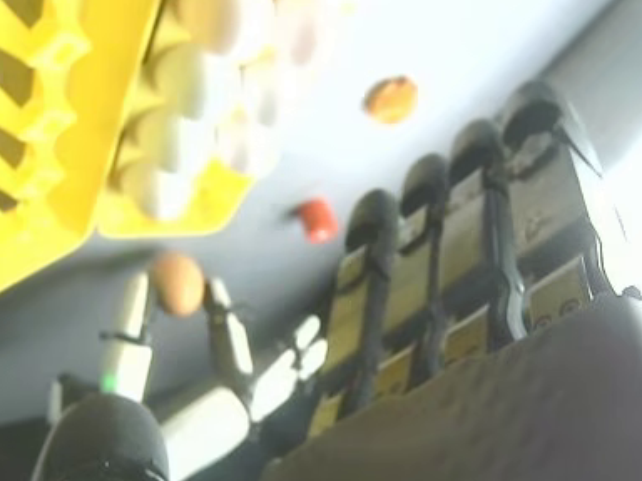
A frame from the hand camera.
Q1. If I'm looking through this camera, how far away is pixel (35, 39) in metres? No need to be exact.
A1. 0.18 metres

Q2. Is the camera closer to pixel (81, 75) than to pixel (144, 162)?
A2. yes

Q3. Please give distance of pixel (35, 39) from pixel (621, 172). Report lengths in metres. No need to be exact.
A3. 0.70 metres

Q4. depth of pixel (64, 243)
Report lengths in metres. No need to be exact.
A4. 0.27 metres

Q5. In this photo, does pixel (621, 172) lie less than 1 metre from the point the shot was taken from?
A5. yes

